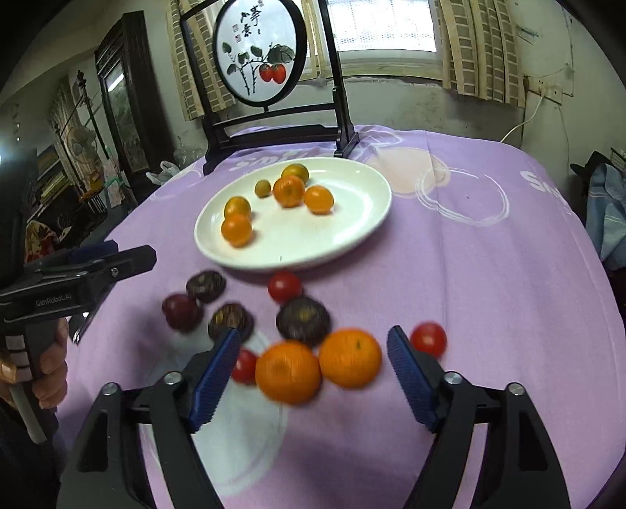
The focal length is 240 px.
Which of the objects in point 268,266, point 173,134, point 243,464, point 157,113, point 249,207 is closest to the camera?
point 243,464

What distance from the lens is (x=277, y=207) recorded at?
0.334 m

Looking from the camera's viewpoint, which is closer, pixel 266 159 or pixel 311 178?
pixel 311 178

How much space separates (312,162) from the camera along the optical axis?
0.375 m

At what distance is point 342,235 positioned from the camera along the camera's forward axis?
26.5 cm

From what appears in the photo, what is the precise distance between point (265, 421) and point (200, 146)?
160.8 cm

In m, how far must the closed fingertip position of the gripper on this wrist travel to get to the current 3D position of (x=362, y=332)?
0.043

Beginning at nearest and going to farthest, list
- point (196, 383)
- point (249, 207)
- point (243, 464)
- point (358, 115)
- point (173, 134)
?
point (196, 383)
point (243, 464)
point (249, 207)
point (358, 115)
point (173, 134)

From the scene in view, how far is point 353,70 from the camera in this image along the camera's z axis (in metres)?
0.761

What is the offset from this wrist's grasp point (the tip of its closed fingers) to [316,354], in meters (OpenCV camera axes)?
(0.001, 0.031, 0.047)

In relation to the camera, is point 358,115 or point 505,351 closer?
point 505,351

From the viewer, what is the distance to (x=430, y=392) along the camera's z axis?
6.7 cm

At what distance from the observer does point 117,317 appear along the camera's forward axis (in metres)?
0.245

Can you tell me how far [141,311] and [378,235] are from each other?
307mm

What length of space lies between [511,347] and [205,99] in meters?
0.715

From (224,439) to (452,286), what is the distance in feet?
0.772

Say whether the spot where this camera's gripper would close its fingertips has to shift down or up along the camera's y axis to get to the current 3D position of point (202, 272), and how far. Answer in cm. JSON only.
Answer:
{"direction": "up", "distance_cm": 3.0}

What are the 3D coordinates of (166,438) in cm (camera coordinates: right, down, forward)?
(-4.1, 4.7, 4.4)

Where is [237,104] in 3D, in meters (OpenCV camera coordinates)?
(-0.413, -0.870, 1.034)

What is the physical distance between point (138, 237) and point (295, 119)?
961 mm

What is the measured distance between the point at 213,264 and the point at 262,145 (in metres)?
0.359

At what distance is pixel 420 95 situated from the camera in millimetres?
743

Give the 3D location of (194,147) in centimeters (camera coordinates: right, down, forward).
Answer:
(-79.3, -78.8, 131.9)

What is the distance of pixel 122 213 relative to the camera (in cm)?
145.1

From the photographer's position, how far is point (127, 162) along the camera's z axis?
1309 mm

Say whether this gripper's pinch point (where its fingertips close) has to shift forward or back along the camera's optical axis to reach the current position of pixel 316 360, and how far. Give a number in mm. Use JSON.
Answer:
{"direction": "forward", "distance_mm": 23}

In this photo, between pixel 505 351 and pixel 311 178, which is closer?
pixel 505 351
